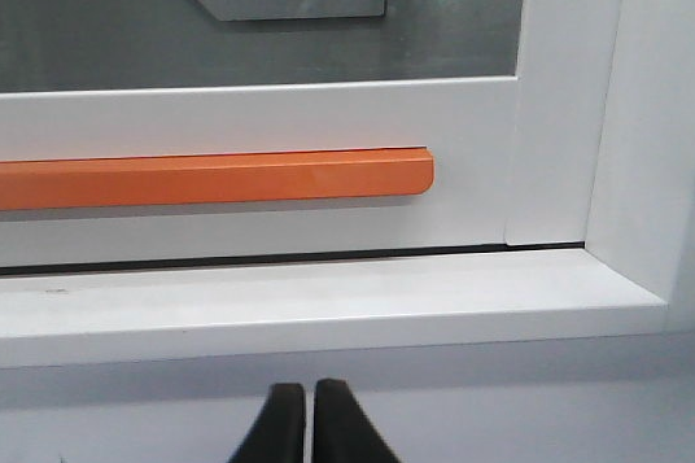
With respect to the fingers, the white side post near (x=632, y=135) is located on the right.
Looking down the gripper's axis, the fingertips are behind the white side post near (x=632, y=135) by 266 millimeters.
